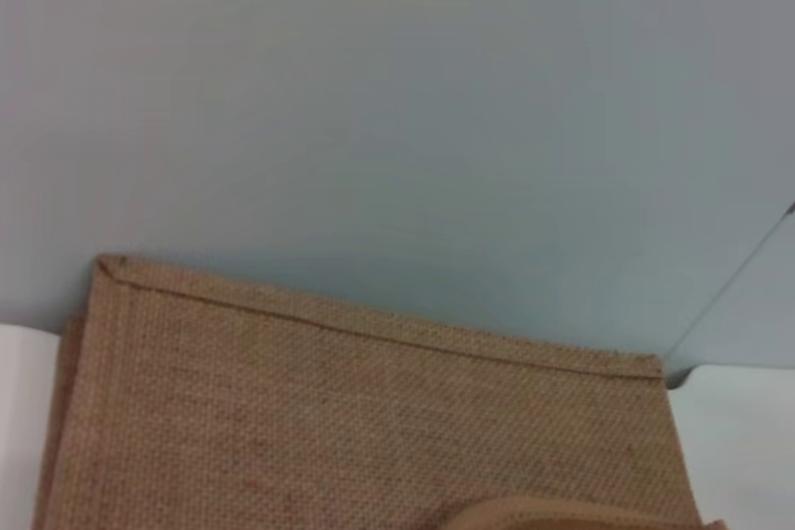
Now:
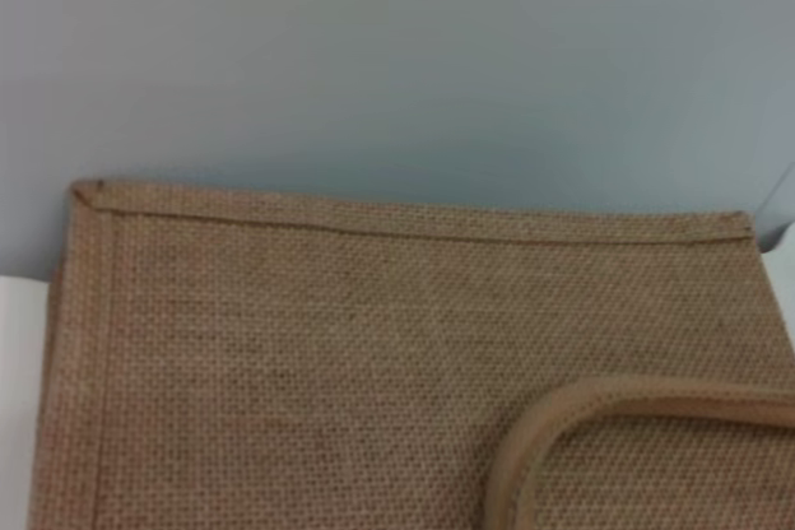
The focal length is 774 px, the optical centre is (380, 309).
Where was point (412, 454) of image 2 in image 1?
[365, 525]
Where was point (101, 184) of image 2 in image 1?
[123, 259]
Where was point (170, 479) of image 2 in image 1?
[159, 521]
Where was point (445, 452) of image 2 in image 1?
[392, 528]
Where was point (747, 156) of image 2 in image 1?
[663, 309]
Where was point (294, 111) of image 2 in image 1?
[298, 222]
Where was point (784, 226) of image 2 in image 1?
[689, 369]
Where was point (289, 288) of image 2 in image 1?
[274, 369]
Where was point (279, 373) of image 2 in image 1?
[259, 442]
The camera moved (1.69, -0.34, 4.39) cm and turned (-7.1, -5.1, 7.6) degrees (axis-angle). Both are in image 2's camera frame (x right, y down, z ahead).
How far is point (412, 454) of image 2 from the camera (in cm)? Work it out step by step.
Match in image 1: (365, 525)
Lens distortion: small
Without the rotation = (365, 525) rotated by (7.1, 5.1, -7.6) degrees = (455, 421)
Disparity in x = 455 − 412 = 43 px
Pixels from centre = 455 − 380 = 75 px
Depth = (focal length × move right − pixels from centre × move ahead) / disparity = (774 × 1.69 − 75 × 4.39) / 43 = (1308.06 − 329.25) / 43 = 978.81 / 43 = 22.8 cm
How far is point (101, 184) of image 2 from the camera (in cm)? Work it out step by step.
Match in image 1: (123, 259)
Lens distortion: small
Without the rotation = (123, 259) rotated by (7.1, 5.1, -7.6) degrees = (184, 194)
Disparity in x = 184 − 101 = 83 px
Pixels from centre = 184 − 380 = -196 px
Depth = (focal length × move right − pixels from centre × move ahead) / disparity = (774 × 1.69 − (-196) × 4.39) / 83 = (1308.06 − (-860.44)) / 83 = 2168.5 / 83 = 26.1 cm
